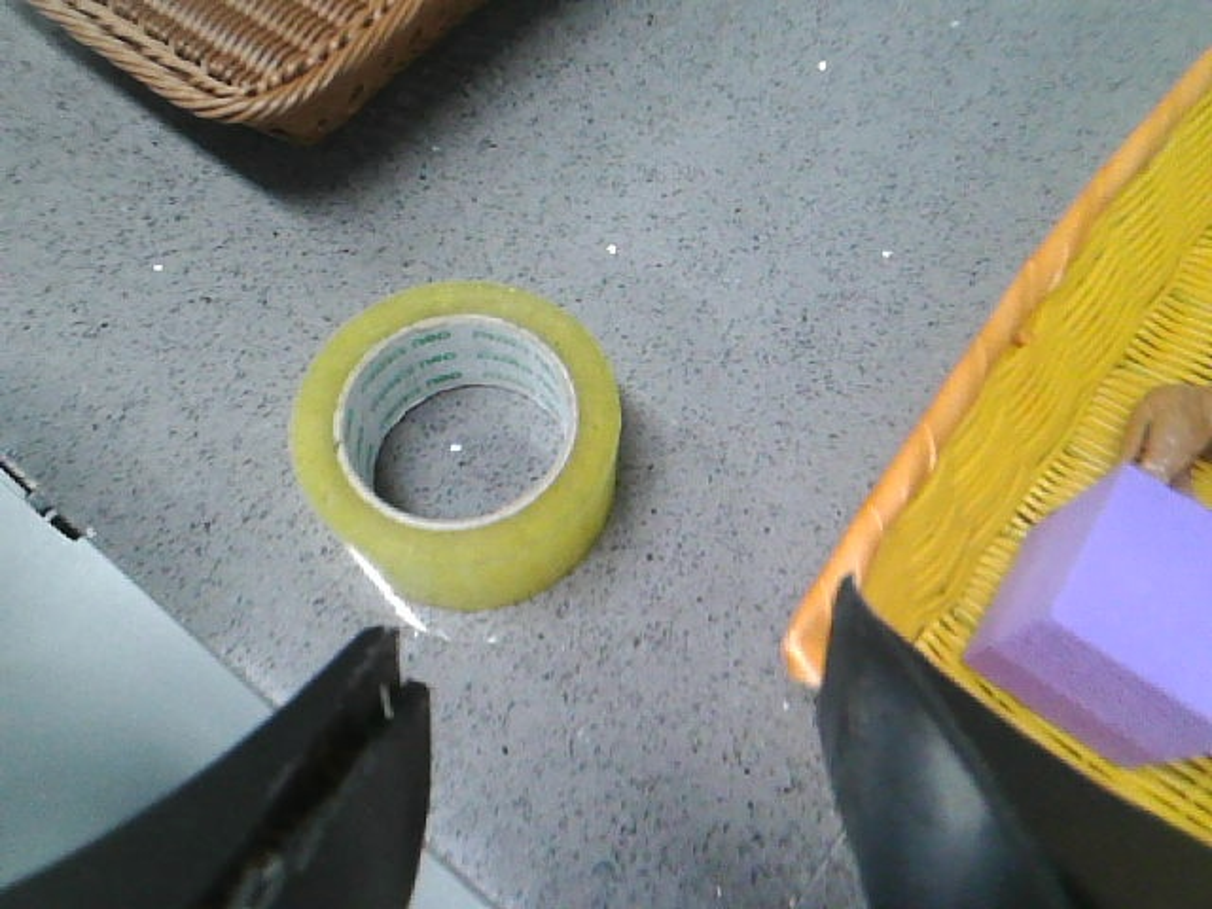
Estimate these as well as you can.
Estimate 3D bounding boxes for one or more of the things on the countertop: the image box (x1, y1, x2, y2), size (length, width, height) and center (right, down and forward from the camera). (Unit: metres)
- yellow tape roll: [290, 282, 621, 610]; [0.108, 0.107, 0.048]; [-0.051, -0.001, 0.336] m

